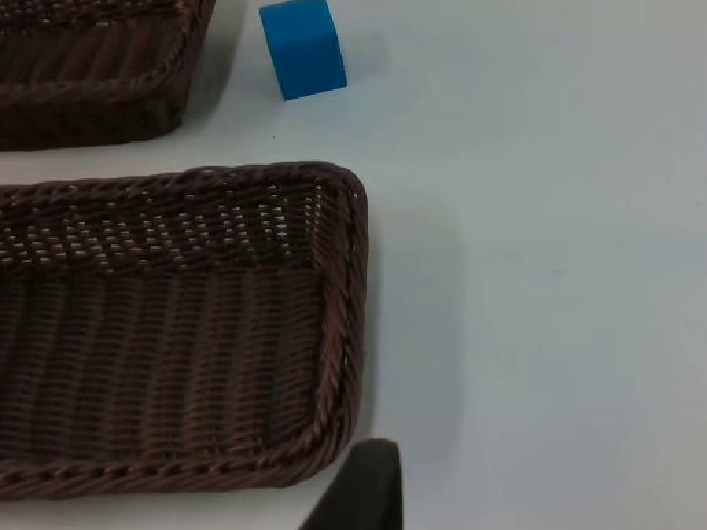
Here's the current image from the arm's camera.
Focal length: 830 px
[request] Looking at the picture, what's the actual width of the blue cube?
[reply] That'd be about 47 mm.
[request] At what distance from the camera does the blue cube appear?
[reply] Somewhere near 588 mm.
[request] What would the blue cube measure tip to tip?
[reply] Around 66 mm long.
